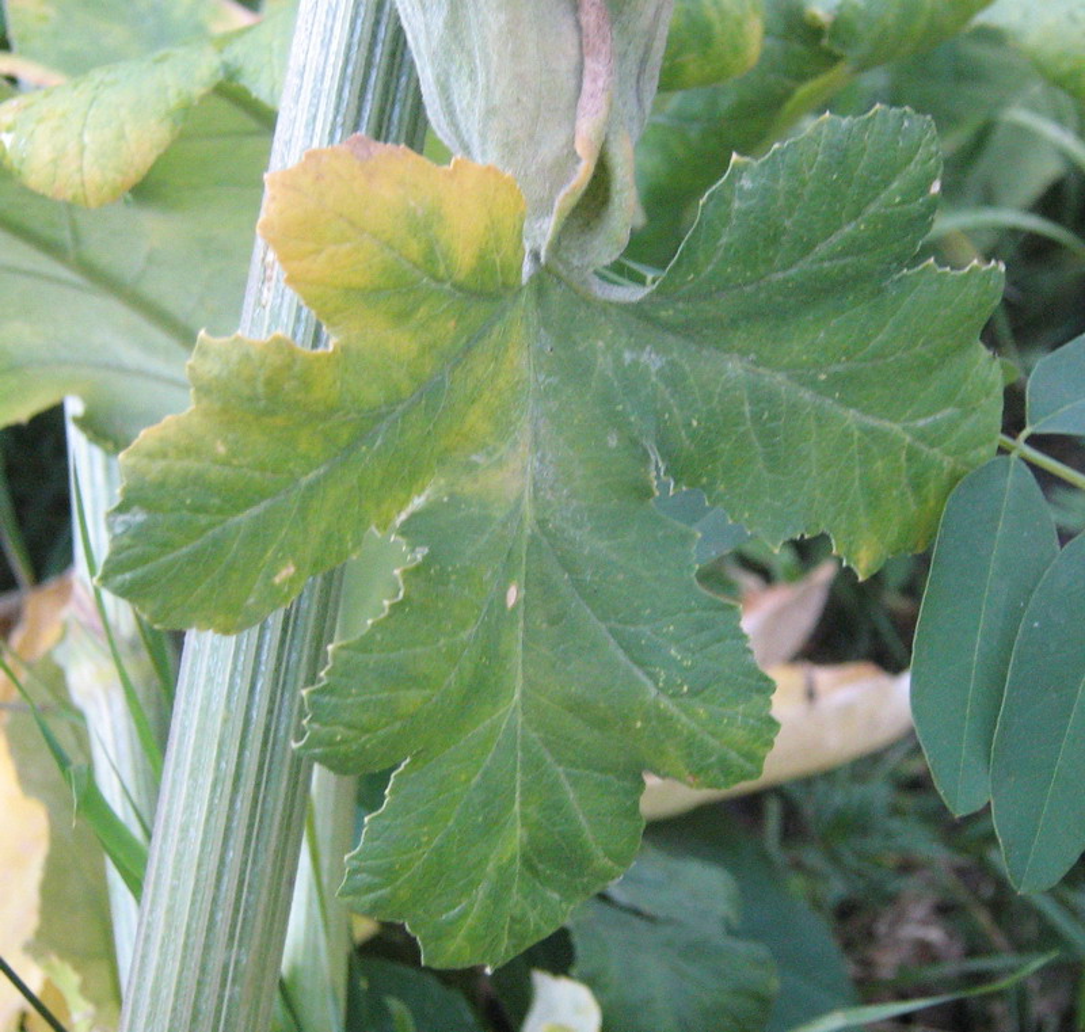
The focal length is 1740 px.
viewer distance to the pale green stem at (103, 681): 255 millimeters.
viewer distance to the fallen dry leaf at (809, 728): 304 millimeters.
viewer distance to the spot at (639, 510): 194 millimeters.
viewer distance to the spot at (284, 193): 174 millimeters.
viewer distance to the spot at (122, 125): 218 millimeters.
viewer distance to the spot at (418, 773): 192 millimeters.
